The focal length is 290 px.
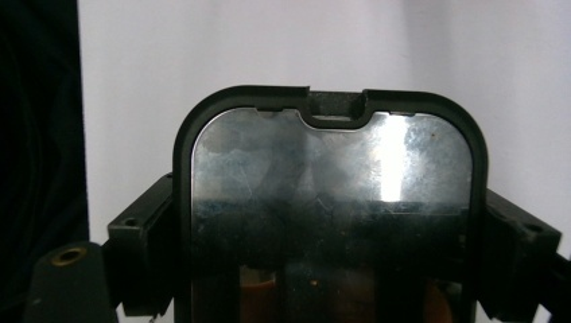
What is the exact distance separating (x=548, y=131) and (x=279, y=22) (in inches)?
7.17

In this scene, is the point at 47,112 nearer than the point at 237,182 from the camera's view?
No

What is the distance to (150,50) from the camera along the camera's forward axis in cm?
19.1

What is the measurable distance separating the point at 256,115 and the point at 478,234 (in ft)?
0.20

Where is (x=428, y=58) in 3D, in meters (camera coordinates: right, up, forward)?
(0.092, 0.066, 0.186)

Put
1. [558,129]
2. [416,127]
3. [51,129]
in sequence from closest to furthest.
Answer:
[416,127]
[558,129]
[51,129]

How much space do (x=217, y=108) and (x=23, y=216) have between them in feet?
1.06

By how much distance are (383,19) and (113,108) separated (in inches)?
7.22

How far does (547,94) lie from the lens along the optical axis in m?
0.18

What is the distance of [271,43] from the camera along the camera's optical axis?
0.618 ft

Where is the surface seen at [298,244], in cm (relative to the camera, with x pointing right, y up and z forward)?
(0.3, -2.0, 7.1)

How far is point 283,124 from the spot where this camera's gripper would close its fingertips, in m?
0.04

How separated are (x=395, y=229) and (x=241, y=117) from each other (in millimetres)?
46

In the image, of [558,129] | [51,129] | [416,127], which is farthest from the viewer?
[51,129]

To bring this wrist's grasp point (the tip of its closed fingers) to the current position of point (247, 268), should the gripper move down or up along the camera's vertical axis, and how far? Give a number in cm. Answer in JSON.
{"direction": "down", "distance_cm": 2.0}

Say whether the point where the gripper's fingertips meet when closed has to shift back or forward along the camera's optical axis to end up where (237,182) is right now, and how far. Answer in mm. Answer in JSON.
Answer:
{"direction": "back", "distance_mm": 41}

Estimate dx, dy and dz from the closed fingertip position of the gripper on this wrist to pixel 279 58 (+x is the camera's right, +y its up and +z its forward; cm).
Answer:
(-1.2, 7.2, 7.5)

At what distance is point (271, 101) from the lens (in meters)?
0.07

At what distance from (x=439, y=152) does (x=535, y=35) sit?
0.18m

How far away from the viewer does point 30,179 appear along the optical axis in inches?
11.09

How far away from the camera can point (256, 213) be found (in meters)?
0.07

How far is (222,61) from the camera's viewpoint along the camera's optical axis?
0.619 ft

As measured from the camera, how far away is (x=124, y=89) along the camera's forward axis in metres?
0.19

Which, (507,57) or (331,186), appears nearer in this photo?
(331,186)

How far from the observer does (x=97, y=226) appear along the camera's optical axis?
18.3 centimetres

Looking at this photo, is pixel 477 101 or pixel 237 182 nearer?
pixel 237 182

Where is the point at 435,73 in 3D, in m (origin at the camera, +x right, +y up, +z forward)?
(0.096, 0.056, 0.185)
